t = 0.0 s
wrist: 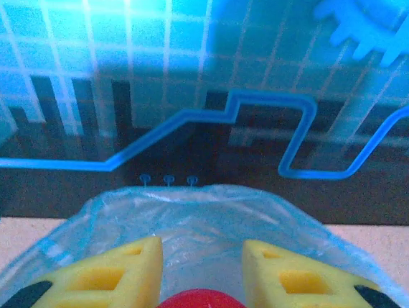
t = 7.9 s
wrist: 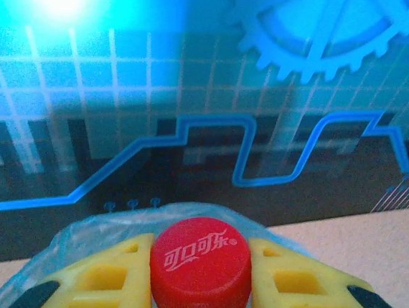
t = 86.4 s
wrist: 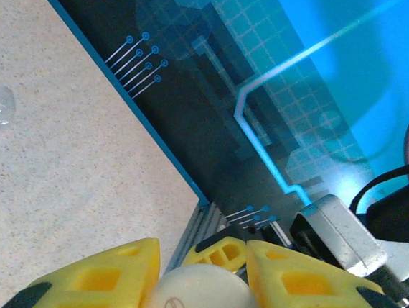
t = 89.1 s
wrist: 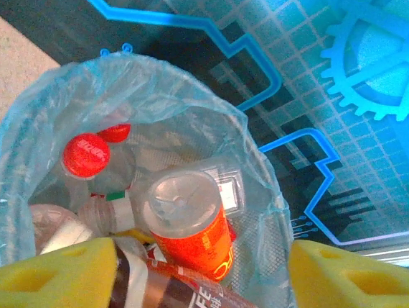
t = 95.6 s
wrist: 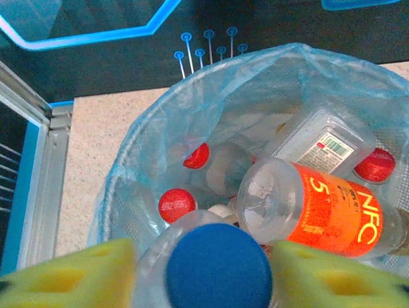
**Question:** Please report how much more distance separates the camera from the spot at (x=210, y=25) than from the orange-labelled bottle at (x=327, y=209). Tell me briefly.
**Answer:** by 9.9 inches

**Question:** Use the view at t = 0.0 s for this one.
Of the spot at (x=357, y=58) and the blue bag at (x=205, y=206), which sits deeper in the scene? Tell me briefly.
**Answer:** The spot at (x=357, y=58) sits farther back.

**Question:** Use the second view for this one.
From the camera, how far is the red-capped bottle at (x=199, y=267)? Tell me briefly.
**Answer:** Estimated at 2.9 inches.

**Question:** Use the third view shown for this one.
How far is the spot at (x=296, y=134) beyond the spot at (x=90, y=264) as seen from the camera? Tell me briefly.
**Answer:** Roughly 22.8 inches farther from the camera.

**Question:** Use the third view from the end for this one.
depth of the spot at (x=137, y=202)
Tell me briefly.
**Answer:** 22.9 inches.

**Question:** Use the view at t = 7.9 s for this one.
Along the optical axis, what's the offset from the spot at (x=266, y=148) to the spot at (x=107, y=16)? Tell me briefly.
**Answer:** -7.1 inches, approximately.

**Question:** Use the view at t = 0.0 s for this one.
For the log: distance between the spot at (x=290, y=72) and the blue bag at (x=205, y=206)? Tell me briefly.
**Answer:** Close to 7.3 inches.

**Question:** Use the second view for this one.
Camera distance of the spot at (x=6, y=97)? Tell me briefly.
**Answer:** The depth is 11.5 inches.

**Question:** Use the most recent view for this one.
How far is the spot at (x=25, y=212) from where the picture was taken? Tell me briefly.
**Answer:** It's 20.1 inches away.

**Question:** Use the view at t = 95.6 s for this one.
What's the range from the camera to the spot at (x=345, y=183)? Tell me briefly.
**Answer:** Roughly 7.9 inches.

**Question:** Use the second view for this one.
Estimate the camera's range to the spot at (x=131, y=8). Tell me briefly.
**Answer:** 10.4 inches or so.

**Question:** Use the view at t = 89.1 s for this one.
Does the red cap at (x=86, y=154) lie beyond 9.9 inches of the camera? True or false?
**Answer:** false

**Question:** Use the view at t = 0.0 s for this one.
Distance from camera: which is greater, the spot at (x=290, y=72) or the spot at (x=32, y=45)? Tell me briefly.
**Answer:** The spot at (x=290, y=72) is further.

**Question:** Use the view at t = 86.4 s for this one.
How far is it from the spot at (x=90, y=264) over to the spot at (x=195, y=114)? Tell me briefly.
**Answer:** Around 25.1 inches, point to point.

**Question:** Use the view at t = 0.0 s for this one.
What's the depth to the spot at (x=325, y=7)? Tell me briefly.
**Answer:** 10.5 inches.

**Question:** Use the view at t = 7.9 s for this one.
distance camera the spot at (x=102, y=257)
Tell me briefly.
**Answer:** The depth is 2.9 inches.

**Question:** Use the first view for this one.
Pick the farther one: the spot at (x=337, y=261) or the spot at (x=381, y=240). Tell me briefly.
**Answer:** The spot at (x=381, y=240), I'd say.

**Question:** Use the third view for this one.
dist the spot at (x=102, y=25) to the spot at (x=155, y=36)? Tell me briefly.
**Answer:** About 5.5 inches.

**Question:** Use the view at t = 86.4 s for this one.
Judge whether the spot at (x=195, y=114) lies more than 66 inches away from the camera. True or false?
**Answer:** false

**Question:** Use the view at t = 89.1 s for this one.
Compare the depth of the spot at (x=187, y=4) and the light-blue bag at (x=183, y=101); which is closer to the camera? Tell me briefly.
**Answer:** The light-blue bag at (x=183, y=101) is closer to the camera.

